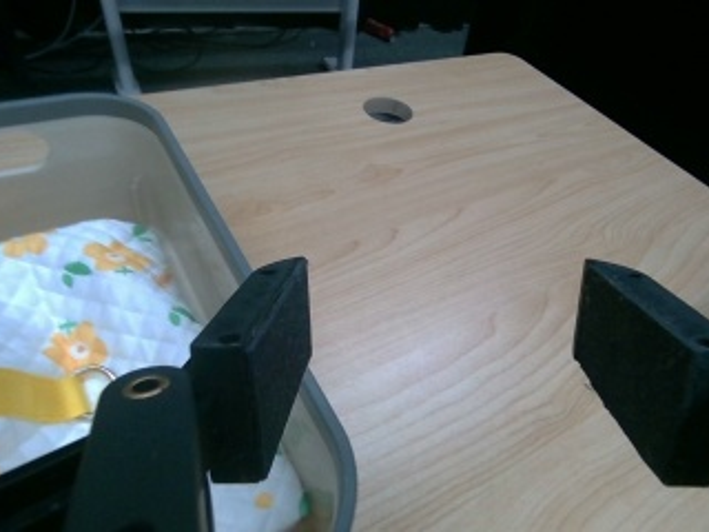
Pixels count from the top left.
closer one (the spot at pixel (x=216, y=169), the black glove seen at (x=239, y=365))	Can't see any black glove.
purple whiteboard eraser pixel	Can't see any purple whiteboard eraser.
